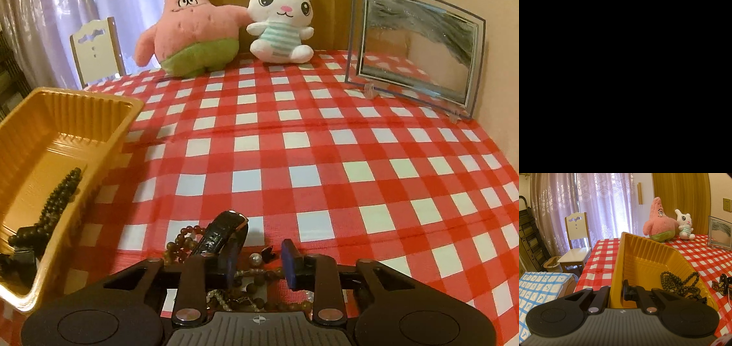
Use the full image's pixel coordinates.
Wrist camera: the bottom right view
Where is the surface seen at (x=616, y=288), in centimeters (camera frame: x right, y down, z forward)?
(-0.7, 3.5, 10.7)

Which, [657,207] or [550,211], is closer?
[657,207]

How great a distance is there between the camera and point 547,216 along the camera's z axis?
47.09 inches

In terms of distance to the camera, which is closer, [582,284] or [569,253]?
[582,284]

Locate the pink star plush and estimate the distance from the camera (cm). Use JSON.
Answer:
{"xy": [658, 223], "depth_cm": 43.4}

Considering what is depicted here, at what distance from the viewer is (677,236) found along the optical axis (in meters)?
0.537

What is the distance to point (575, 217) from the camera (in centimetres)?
119.9

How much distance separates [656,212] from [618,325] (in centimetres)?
51.5

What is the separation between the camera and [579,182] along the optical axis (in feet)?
3.244

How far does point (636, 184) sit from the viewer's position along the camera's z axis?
0.897 metres

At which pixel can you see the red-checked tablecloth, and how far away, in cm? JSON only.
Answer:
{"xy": [705, 255], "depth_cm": 34.0}

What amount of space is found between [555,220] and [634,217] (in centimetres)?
122.6

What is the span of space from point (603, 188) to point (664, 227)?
1118mm

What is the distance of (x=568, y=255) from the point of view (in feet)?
4.040

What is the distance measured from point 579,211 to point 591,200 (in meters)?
0.229

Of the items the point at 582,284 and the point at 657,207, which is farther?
the point at 657,207

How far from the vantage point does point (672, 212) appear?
500 millimetres

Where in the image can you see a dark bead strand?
[677, 283]

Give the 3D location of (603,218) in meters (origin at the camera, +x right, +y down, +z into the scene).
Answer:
(-0.272, -0.542, 1.281)

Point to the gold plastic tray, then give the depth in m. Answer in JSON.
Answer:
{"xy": [652, 258], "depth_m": 0.317}

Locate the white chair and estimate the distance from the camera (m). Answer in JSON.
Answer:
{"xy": [577, 242], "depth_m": 1.406}

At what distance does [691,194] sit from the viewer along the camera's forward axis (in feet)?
1.405
